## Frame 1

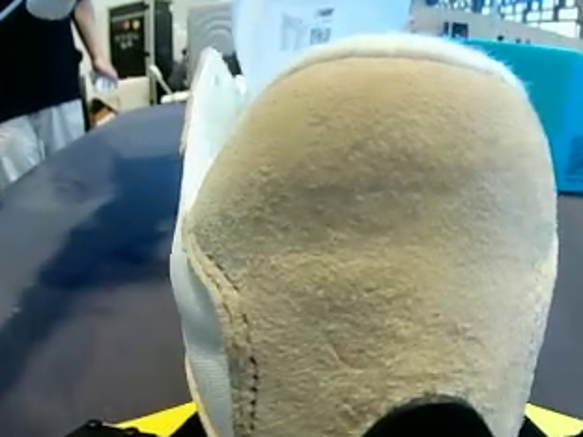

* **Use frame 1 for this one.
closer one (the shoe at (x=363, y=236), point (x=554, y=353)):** the shoe at (x=363, y=236)
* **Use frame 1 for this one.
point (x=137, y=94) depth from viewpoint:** 4.222 meters
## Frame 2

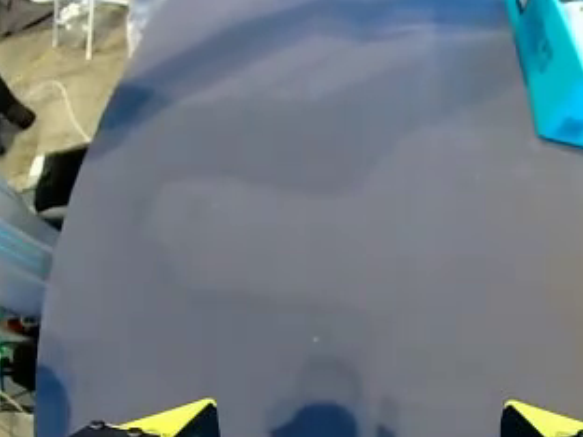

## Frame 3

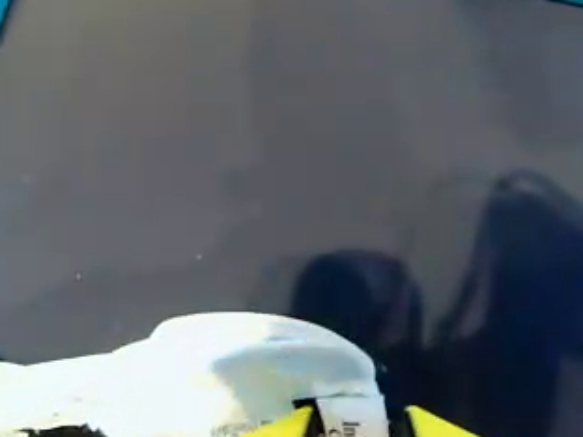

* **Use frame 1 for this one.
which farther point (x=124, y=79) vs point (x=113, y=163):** point (x=124, y=79)
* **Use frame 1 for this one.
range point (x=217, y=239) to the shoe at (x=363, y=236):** 0.023 meters
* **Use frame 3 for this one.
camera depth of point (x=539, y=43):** 0.241 meters
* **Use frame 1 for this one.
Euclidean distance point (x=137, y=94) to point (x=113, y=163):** 4.332 meters
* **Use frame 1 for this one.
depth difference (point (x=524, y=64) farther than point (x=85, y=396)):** 0.202 meters
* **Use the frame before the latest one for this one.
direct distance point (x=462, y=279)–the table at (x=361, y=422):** 0.192 meters
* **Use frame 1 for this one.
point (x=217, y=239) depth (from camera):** 0.062 meters
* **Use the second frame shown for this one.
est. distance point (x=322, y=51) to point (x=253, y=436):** 0.519 meters
